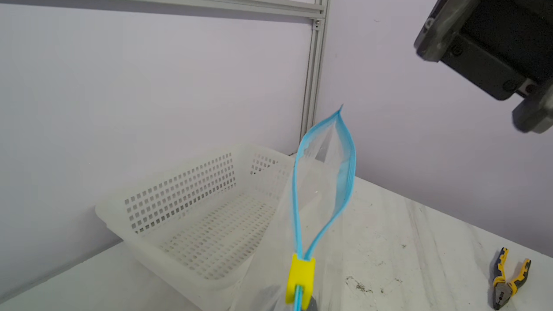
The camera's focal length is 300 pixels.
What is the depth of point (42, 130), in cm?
41.1
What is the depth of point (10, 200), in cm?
40.6
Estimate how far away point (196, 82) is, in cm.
58.5
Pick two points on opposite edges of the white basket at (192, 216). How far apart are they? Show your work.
True size: about 23.5 cm
Edge pixels: (138, 182), (259, 240)
Size in the image = sqrt((259 - 138)^2 + (240 - 182)^2) = 134 px
